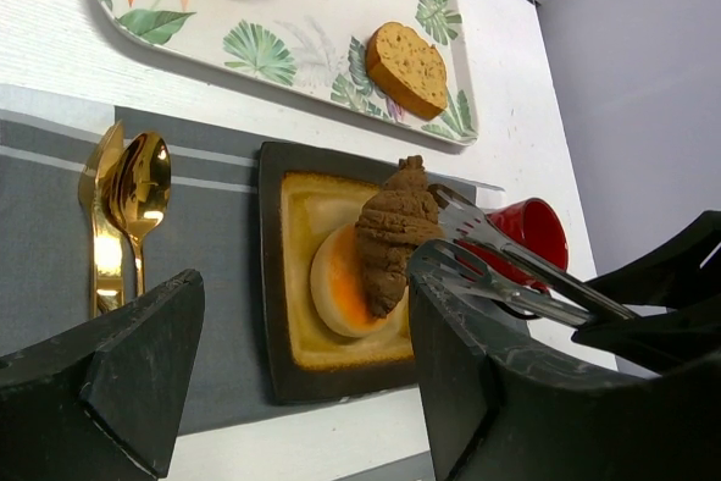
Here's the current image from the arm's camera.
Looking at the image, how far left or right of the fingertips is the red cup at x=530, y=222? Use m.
0.227 meters to the right.
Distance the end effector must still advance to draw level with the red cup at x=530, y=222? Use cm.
About 24.8 centimeters, forward only.
